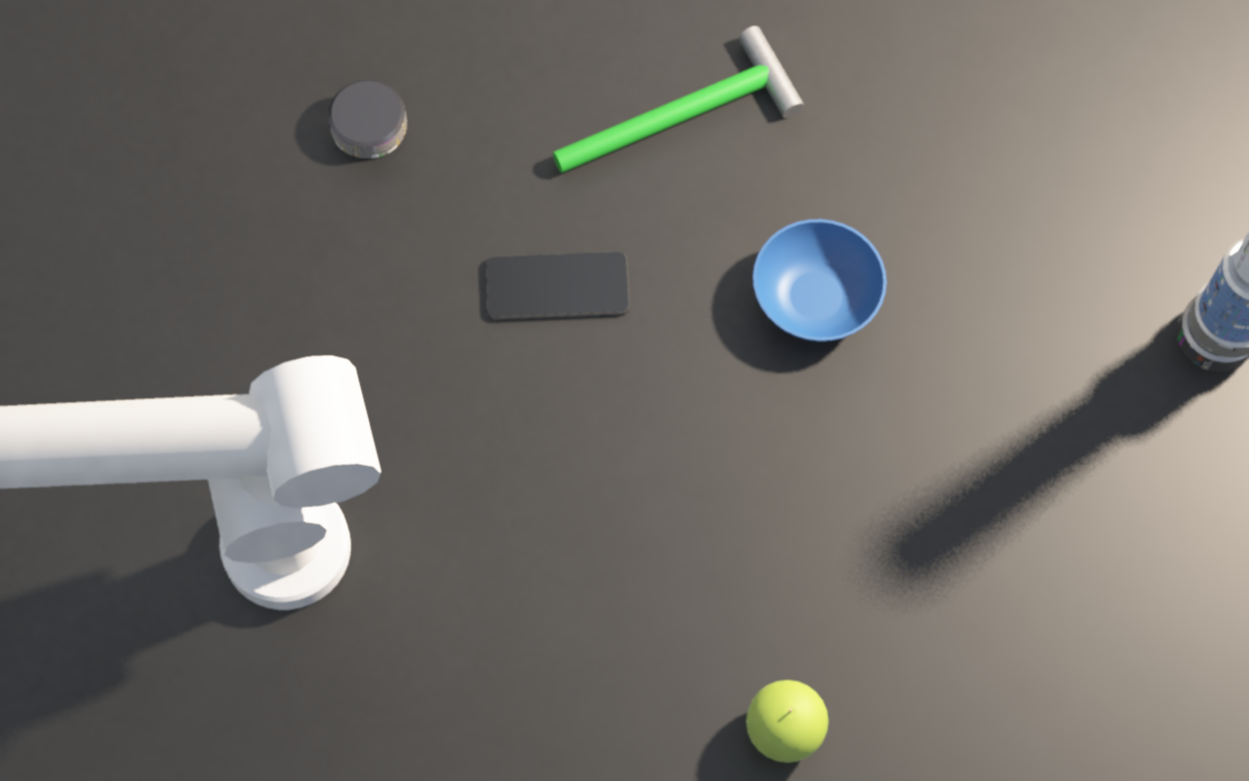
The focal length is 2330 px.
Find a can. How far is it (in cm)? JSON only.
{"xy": [367, 119], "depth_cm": 257.5}
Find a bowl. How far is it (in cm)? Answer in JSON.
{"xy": [820, 280], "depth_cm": 254.2}
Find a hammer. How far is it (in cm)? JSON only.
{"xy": [693, 104], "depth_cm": 259.9}
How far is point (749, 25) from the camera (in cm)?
266.7
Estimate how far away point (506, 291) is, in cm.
252.8
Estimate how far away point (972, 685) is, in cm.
237.7
